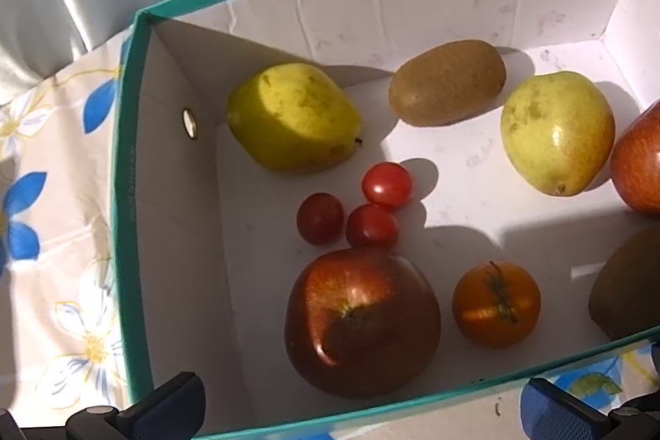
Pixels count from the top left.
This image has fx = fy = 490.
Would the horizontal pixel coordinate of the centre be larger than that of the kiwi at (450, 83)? No.
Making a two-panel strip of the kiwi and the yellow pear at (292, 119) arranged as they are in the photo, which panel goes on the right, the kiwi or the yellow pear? The kiwi.
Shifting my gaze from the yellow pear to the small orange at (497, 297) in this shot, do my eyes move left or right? Right.
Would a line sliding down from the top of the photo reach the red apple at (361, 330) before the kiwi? No.
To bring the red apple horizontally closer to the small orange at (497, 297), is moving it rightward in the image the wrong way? No.
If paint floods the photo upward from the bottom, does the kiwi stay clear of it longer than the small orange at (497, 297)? Yes.
